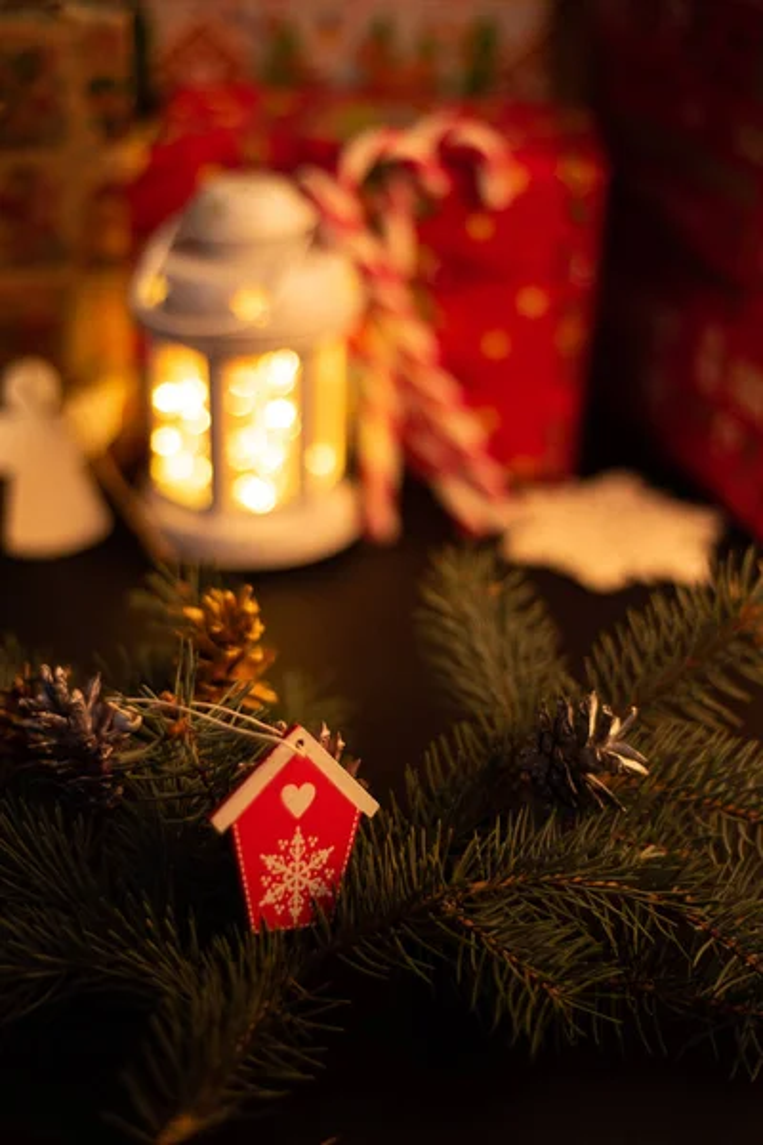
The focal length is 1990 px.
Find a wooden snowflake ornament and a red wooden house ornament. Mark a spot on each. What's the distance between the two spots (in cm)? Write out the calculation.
Wooden snowflake ornament: pixel (613, 533), depth ≈ 73.6 cm
Red wooden house ornament: pixel (294, 831), depth ≈ 48.7 cm
Offset in the image plane ≈ 13.2 cm
Depth offset = 73.6 − 48.7 = 24.9 cm
Total distance = √(offset in the image plane² + depth offset²) = √(13.2² + 24.9²) = 28.2 cm
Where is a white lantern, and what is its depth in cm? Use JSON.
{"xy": [250, 376], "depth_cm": 69.6}
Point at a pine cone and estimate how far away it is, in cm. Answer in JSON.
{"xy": [73, 731], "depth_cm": 48.0}
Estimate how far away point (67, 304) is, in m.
0.764
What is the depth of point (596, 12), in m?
0.829
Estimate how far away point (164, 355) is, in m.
0.708
